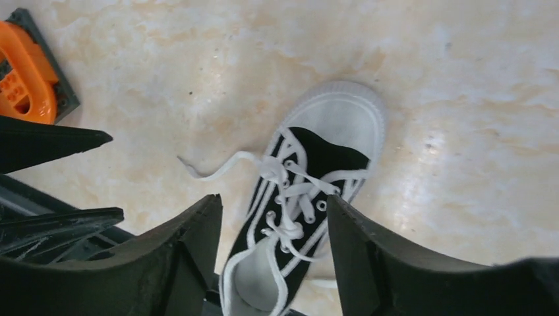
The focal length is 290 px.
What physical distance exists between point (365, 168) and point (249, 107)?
0.426 feet

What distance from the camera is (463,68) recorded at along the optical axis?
231 millimetres

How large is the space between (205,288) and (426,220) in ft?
0.738

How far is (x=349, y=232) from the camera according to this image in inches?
3.98

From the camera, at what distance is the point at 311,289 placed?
313 mm

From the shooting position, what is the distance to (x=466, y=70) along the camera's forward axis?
23.1 cm

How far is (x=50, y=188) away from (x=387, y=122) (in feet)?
1.463

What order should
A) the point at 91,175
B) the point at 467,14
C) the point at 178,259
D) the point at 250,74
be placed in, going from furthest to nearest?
the point at 91,175
the point at 250,74
the point at 467,14
the point at 178,259

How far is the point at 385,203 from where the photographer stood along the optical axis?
0.271 m

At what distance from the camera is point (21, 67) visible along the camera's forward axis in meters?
0.324

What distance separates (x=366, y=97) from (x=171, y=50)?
0.209 meters

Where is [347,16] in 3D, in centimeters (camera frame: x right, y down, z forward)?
(5.9, -12.5, 24.6)

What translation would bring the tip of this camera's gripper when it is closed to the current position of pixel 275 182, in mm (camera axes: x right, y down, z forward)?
(0, -1, 92)

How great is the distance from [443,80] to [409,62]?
0.032 metres

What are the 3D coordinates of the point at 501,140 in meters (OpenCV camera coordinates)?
(0.184, -0.016, 0.234)

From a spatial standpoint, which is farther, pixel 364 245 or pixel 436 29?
pixel 436 29

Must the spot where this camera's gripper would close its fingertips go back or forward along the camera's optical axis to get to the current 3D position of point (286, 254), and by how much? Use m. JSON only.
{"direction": "forward", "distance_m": 0.080}

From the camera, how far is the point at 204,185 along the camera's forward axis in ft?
1.061

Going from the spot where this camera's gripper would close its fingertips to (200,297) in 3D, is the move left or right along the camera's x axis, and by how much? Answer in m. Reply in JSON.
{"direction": "left", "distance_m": 0.026}

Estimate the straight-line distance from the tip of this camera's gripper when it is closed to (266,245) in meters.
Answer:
0.097

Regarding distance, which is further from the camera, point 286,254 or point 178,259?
point 286,254

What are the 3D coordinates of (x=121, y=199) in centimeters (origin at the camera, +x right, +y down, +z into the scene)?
(-20.2, 5.1, 36.2)

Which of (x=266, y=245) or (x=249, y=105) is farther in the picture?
(x=249, y=105)

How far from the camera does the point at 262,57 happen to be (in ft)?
0.900

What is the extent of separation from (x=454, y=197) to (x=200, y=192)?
0.258 meters

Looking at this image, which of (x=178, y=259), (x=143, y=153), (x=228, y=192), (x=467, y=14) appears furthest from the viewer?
(x=143, y=153)

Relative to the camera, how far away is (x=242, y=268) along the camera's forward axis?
0.251 meters
